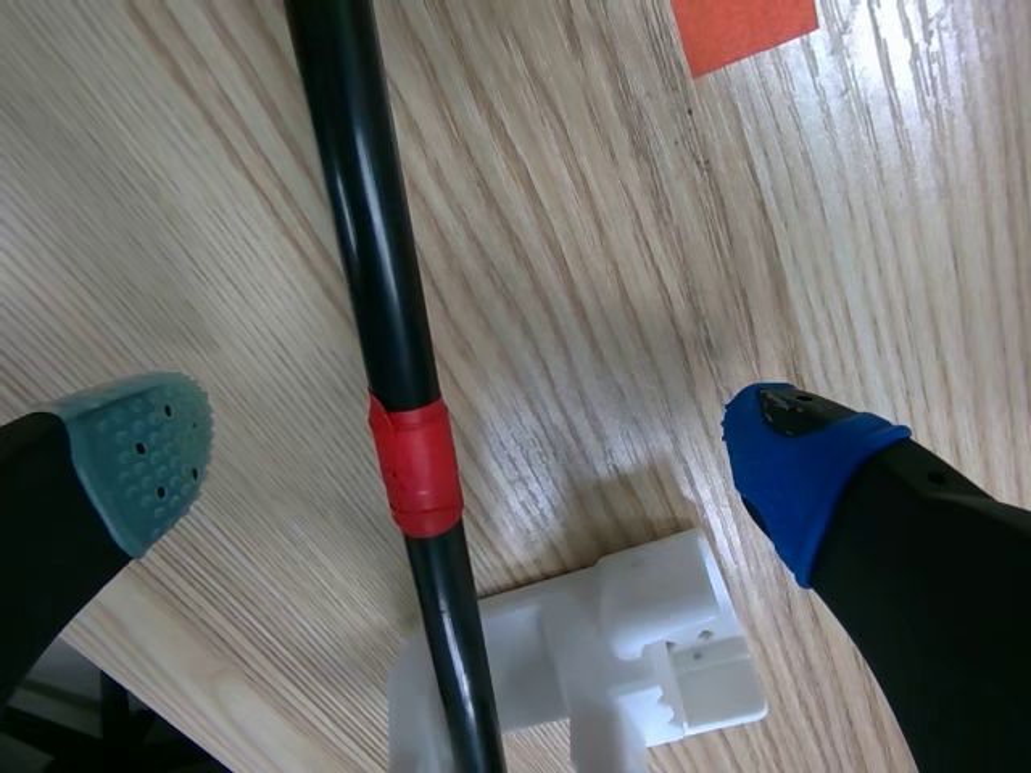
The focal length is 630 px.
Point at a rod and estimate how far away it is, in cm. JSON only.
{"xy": [334, 36], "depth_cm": 8.7}
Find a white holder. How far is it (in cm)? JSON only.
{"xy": [624, 648], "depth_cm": 14.4}
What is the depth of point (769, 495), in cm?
9.8
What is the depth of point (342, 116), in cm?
9.0
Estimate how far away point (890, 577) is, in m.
0.075
